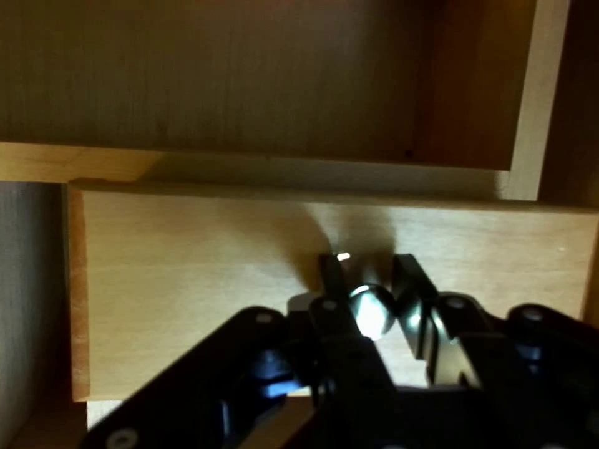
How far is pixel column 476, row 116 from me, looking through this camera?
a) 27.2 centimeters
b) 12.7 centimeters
a)
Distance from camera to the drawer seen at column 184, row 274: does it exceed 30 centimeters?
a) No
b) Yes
a)
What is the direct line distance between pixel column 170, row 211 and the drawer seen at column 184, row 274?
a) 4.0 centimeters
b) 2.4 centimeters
b)
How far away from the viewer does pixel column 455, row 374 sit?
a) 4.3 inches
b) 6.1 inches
a)
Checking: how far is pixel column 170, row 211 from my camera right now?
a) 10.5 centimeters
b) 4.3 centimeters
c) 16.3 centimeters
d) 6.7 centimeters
c)
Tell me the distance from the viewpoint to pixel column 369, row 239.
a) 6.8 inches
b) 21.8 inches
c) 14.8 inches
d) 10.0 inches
a)
